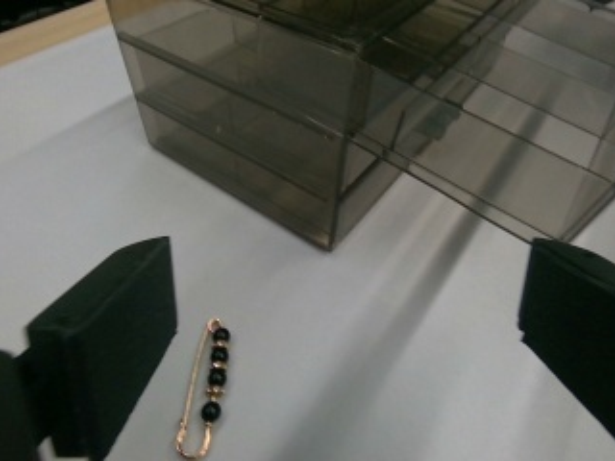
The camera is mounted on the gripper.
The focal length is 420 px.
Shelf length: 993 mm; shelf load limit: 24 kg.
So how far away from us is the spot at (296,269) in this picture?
8.0 inches

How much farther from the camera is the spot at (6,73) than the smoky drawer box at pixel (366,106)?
5.7 inches

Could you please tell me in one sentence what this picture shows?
A gold-coloured safety pin with black beads lies on a white surface near a smoky clear plastic drawer box, with dark gripper jaws at the sides of the view.

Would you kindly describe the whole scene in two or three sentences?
A smoky, see-through plastic drawer box stands on a white surface, with a compartmented drawer extending to the right. In front of it lies a gold-coloured pin decorated with black beads. Two black gripper jaws come into view from the left and right edges.

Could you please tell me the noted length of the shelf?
993 mm

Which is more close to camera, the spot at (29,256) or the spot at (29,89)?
the spot at (29,256)

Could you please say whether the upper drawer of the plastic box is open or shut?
It is pulled open.

